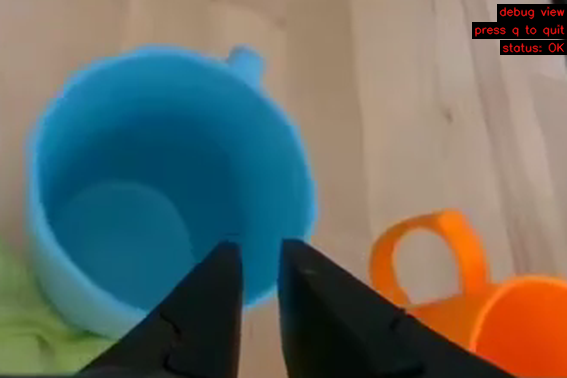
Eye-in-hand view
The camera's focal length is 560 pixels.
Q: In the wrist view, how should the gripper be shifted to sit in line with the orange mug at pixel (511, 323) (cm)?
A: right: 11.3, down: 8.1
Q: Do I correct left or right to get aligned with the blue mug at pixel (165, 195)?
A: left
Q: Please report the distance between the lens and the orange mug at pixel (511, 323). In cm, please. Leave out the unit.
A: 22.3
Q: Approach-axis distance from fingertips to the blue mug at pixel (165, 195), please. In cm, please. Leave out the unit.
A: 13.5
